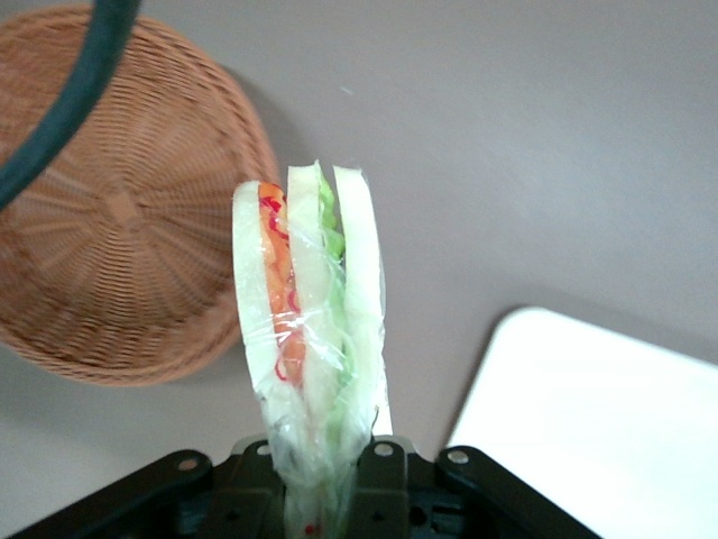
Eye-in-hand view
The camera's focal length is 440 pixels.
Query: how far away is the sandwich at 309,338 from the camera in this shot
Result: 11.8 centimetres
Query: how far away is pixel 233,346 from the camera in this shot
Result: 41.1 centimetres
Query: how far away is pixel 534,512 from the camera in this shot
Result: 9.2 centimetres
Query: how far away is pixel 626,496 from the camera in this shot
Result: 41.7 centimetres
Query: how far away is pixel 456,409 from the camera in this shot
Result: 41.2 centimetres
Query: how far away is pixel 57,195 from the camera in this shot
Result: 37.8 centimetres
